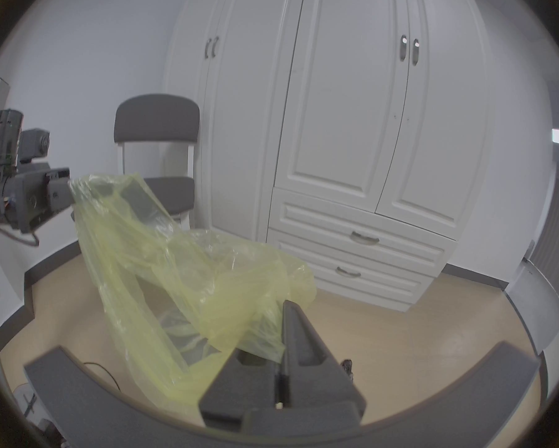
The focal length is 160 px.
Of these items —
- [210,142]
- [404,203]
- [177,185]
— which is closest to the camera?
[404,203]

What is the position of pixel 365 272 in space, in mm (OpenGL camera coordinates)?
(373, -209, -636)

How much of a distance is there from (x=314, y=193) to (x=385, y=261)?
0.409m

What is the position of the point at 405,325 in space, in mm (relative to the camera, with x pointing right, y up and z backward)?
(608, -494, -579)

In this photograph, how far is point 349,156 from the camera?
49.6 centimetres

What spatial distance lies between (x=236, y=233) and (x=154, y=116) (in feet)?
2.173

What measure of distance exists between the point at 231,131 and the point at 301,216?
0.462m

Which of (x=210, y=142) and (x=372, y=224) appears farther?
(x=210, y=142)

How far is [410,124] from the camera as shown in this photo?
379mm

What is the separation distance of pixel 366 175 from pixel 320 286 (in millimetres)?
549

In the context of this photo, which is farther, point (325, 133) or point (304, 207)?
point (304, 207)

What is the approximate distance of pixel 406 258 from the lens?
541 mm

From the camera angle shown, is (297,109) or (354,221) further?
(354,221)

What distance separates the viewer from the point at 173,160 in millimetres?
785

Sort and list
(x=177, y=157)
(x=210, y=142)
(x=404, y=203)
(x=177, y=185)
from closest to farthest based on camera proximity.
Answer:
(x=404, y=203)
(x=177, y=185)
(x=210, y=142)
(x=177, y=157)

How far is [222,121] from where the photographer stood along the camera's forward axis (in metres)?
0.597

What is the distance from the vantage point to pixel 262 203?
686 millimetres

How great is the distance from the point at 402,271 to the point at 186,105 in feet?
3.808

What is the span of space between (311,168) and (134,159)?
1167 millimetres

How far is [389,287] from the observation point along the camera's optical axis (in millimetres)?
620

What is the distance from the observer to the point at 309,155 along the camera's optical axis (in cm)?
54.2

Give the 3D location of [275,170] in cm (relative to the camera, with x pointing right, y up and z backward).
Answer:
(-1.5, 20.8, -60.8)

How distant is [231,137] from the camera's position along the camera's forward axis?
0.615 metres
